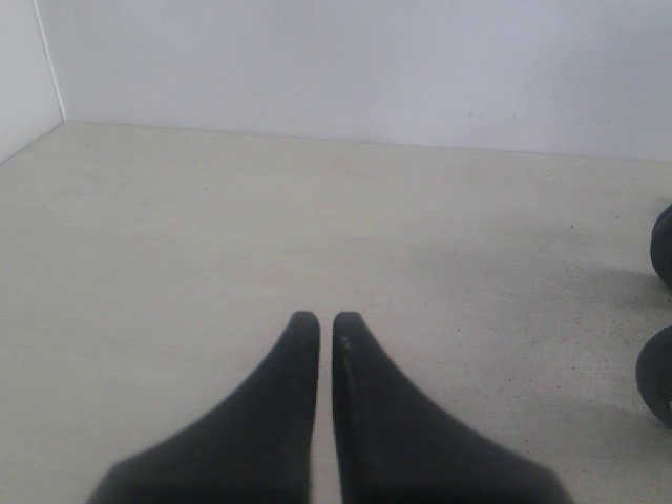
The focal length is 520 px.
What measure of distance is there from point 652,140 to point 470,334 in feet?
1.356

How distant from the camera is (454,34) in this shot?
0.585 meters

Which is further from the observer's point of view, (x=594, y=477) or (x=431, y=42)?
(x=431, y=42)

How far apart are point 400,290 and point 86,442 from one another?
24.0cm

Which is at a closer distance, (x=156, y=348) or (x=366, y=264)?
(x=156, y=348)

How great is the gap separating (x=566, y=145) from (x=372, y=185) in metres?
0.256

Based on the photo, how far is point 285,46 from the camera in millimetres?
605

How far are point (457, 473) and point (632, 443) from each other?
0.988ft

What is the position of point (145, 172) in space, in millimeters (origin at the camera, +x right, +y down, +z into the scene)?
(-216, -64, 594)

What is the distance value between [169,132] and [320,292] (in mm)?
395

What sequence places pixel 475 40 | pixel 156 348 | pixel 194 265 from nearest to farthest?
1. pixel 156 348
2. pixel 194 265
3. pixel 475 40

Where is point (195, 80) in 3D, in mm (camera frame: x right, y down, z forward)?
(-169, -182, 636)

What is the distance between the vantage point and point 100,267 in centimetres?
44.3

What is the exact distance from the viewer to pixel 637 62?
22.79 inches

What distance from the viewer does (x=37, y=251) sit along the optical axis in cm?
46.3

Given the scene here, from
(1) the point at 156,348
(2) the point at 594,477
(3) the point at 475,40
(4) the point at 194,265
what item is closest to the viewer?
(2) the point at 594,477

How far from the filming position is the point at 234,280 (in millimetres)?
428

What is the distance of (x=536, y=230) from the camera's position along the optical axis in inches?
19.41

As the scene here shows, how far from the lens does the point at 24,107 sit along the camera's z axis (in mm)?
631

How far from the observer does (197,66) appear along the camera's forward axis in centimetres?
62.6

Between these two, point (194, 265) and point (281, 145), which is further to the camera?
point (281, 145)

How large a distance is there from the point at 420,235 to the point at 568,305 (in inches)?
5.50

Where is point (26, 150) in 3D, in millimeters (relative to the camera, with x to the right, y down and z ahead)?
(-378, -96, 643)
